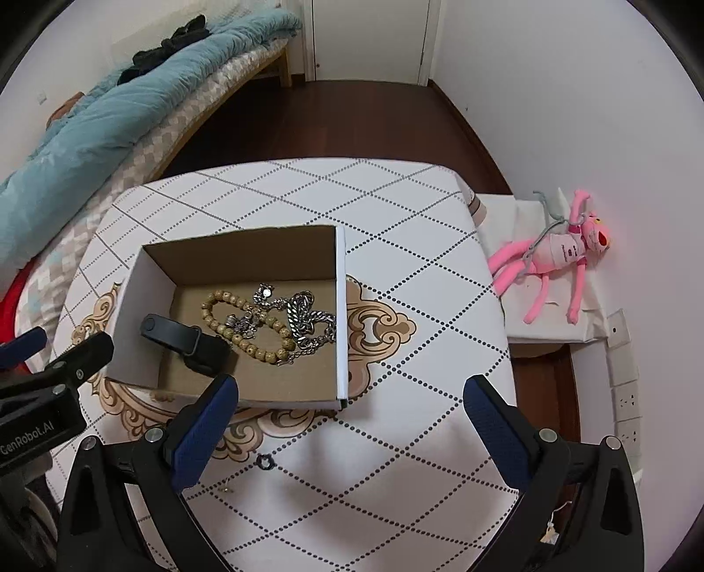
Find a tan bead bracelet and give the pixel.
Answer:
(219,304)

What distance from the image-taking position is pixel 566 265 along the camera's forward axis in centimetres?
50.0

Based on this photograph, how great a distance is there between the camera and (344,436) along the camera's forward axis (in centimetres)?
18.6

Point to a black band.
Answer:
(175, 337)

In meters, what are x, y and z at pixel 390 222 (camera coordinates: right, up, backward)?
(0.043, 0.082, -0.280)

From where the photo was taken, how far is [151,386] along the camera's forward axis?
0.595 feet

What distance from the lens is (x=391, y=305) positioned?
9.29 inches

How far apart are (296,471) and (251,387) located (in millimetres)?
75

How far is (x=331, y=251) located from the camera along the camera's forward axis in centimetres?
20.8

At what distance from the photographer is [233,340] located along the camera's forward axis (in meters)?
0.21

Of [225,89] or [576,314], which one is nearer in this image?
[576,314]

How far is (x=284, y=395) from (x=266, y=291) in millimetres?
93

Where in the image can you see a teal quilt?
(109, 115)

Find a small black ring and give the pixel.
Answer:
(265,461)

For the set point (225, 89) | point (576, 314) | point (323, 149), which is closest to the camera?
point (576, 314)

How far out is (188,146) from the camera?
1.13 m

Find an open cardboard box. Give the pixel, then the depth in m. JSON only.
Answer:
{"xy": [340, 326], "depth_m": 0.151}

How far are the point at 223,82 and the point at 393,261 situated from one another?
94.2 centimetres

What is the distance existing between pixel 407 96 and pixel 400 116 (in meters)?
0.40

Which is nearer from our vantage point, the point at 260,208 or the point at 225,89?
the point at 260,208

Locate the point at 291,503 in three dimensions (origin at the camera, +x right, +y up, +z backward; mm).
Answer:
(-45, -154, -159)

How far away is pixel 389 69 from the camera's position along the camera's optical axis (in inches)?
57.32

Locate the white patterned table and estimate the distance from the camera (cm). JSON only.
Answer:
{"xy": [396, 211], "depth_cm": 28.8}
